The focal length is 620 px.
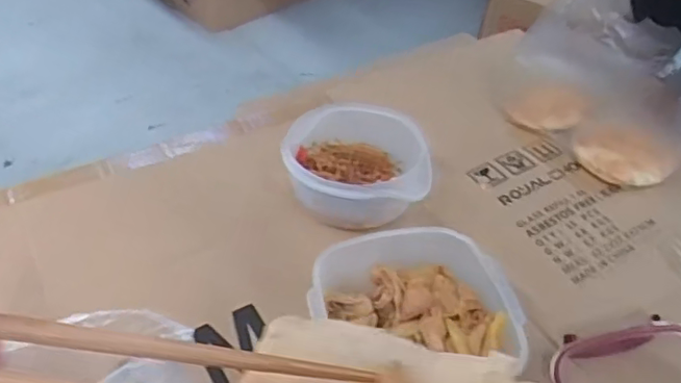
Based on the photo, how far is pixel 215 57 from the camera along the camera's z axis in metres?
1.41

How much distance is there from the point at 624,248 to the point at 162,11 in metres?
1.29

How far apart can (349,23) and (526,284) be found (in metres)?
1.02

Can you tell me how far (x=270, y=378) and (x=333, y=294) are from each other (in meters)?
0.29

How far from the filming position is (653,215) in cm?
63.9

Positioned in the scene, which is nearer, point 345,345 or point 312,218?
point 345,345

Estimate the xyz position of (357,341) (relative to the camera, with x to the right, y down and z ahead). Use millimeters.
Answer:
(8, 72, 292)

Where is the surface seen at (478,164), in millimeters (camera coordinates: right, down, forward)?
(153, -29, 683)

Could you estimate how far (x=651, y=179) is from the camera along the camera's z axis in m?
0.65

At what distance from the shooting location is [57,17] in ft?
4.94

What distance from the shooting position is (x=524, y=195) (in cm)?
65.0

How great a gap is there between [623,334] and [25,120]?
1159 mm

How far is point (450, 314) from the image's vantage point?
51.1cm

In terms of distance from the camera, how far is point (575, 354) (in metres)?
0.53

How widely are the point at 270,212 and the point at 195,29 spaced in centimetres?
100.9

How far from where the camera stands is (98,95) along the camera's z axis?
1320mm

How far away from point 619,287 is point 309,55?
38.00 inches

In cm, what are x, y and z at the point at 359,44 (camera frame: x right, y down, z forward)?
(4.4, -33.4, 139.3)

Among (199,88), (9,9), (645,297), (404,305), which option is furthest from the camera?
(9,9)

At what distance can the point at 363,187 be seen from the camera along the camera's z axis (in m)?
0.61

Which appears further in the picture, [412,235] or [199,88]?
[199,88]

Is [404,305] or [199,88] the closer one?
[404,305]

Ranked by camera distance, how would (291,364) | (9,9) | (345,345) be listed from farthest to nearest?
(9,9)
(345,345)
(291,364)
